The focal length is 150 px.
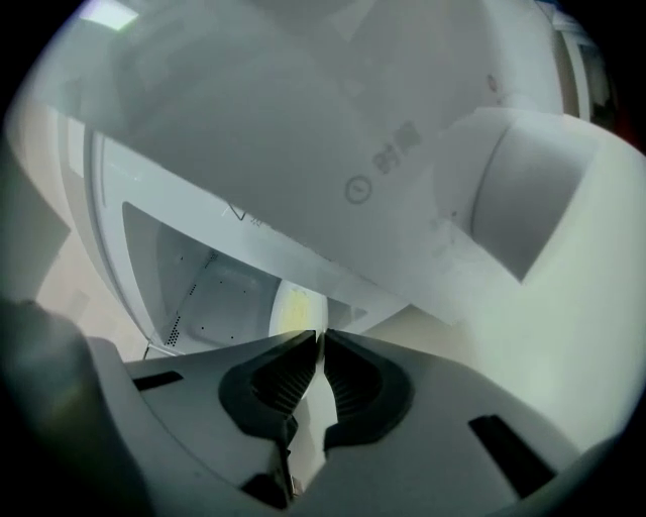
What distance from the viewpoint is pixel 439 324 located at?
0.378 ft

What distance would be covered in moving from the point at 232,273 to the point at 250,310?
0.376ft

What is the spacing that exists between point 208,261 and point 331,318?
34.8 cm

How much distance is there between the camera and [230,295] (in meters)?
0.35

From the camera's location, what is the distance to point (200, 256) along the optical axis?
0.29 meters

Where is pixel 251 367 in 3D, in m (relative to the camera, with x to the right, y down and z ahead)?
(-0.030, 0.048, 0.054)

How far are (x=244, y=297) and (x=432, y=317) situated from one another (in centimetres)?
39.9

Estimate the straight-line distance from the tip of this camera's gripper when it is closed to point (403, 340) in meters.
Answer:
0.10

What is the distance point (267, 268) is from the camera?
2.86 inches

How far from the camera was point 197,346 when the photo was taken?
0.688ft

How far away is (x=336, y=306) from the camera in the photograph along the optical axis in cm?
17.3

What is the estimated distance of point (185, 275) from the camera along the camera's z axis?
239 millimetres

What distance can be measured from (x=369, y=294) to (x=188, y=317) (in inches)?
13.23

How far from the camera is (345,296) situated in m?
0.10

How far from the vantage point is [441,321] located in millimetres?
115

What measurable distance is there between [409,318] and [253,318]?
336 millimetres

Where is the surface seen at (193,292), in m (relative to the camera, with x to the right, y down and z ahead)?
(-0.280, 0.077, 0.272)

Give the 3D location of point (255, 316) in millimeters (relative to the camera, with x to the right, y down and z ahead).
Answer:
(-161, 147, 347)

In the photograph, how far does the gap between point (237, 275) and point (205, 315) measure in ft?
0.47
